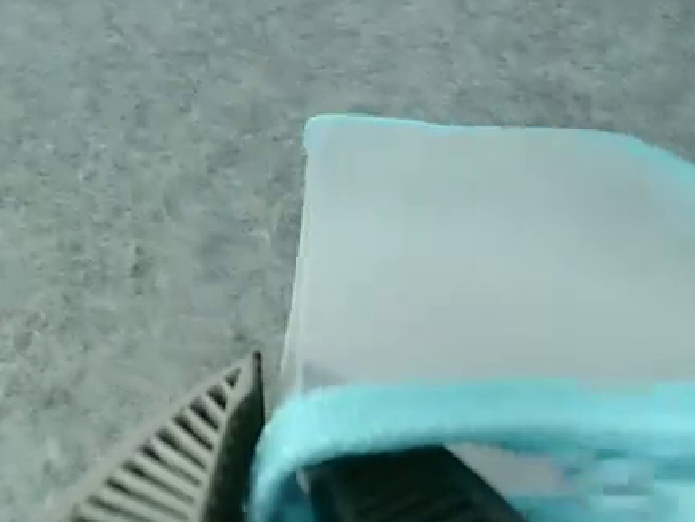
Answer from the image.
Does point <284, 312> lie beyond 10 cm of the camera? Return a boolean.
True

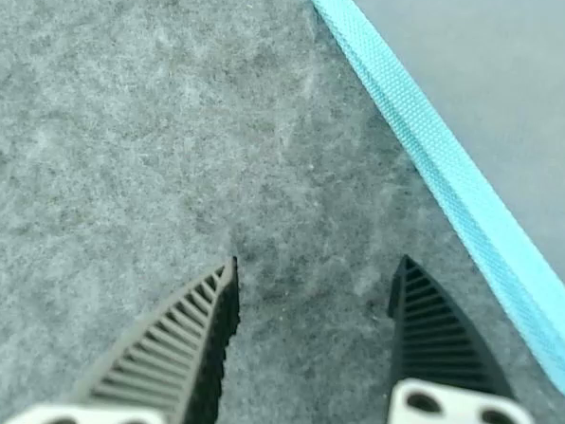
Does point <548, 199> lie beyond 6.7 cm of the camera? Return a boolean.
True

